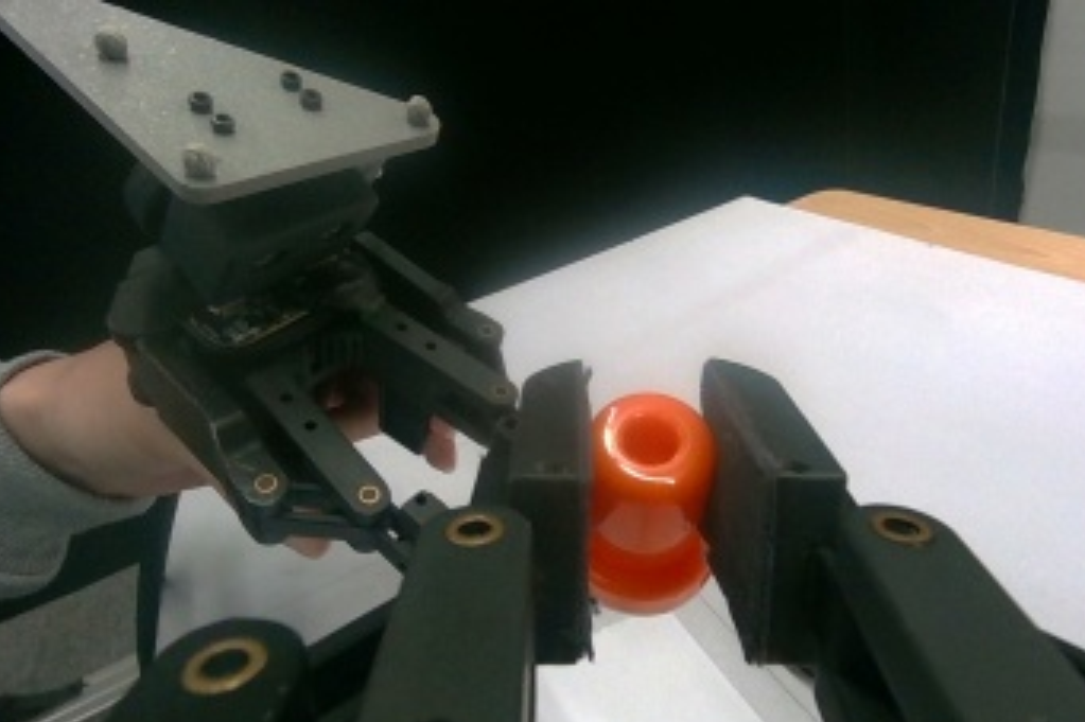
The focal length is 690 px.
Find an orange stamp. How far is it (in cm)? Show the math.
Pixel: (650, 491)
Endpoints: (649, 612), (655, 393)
Size in the image = sqrt((655 - 649)^2 + (612 - 393)^2) = 219 px
Real size: about 3.1 cm
Distance from the camera = focal length * real size / size in the image = 690 * 3.1 / 219 = 9.8 cm
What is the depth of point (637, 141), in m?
0.86
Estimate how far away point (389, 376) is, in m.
0.19
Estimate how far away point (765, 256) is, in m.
0.51
